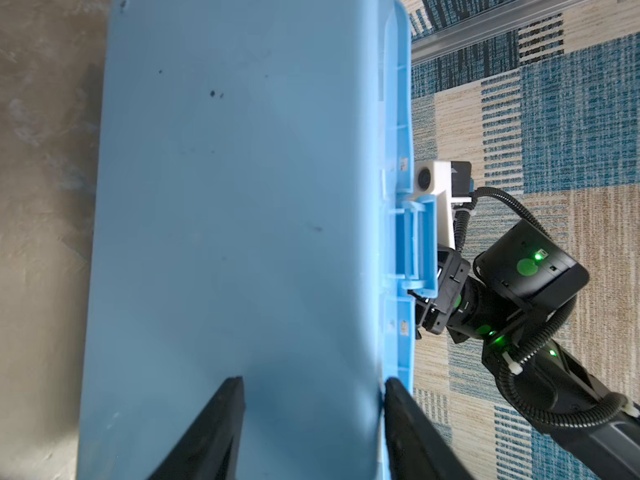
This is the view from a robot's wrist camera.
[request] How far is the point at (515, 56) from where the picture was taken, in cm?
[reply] 51.6
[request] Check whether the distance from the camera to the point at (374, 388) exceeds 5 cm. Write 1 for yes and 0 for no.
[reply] 1
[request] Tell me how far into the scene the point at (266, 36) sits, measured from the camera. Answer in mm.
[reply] 93
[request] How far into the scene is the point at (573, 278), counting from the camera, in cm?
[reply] 23.4
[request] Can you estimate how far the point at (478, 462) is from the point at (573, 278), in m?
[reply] 0.598
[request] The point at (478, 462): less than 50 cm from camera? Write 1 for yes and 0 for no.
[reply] 0
